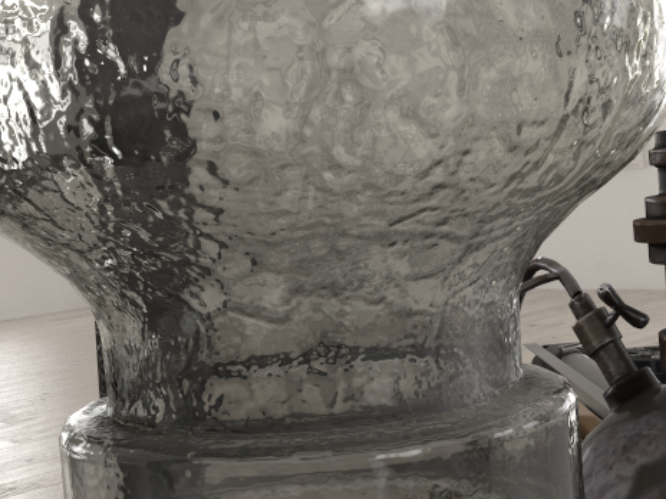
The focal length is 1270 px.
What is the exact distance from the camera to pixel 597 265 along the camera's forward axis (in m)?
10.7

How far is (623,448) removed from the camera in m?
0.41

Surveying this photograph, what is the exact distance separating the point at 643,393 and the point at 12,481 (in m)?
5.03

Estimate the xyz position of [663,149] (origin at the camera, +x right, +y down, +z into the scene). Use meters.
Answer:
(0.11, -0.03, 0.41)

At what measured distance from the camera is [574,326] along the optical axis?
1.48 ft

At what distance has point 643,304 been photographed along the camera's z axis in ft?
30.9

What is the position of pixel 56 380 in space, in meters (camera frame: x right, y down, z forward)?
(-1.73, 0.82, 7.92)

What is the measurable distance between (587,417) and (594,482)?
569 millimetres

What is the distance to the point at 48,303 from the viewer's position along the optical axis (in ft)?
41.7

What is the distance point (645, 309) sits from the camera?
917 centimetres

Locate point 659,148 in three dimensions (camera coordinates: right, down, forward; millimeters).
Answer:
(106, -33, 414)

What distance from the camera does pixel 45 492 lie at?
4.93m

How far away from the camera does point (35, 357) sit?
9161 mm

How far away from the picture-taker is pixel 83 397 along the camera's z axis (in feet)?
23.5
